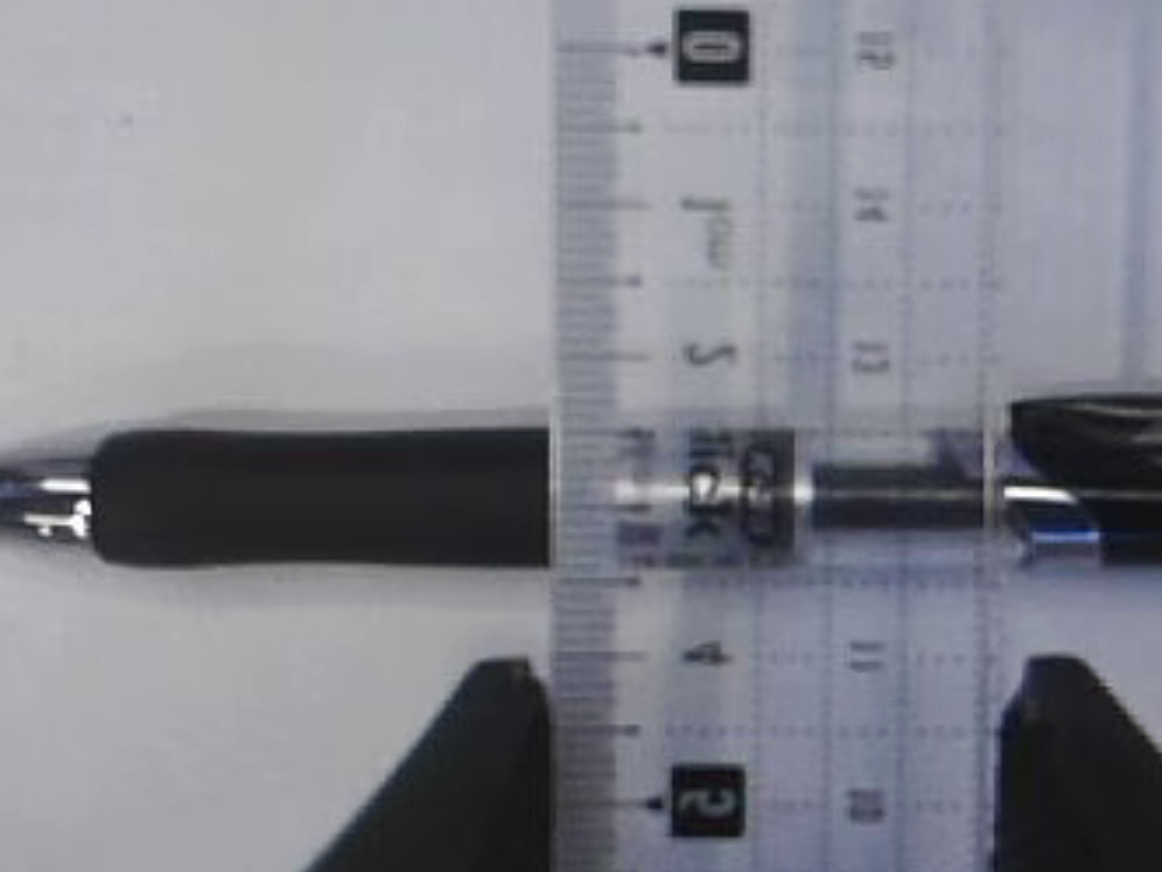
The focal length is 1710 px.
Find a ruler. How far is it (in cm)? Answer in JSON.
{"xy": [782, 138], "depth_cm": 11.5}
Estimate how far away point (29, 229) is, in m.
0.15
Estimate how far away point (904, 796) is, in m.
0.12
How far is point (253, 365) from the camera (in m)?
0.15
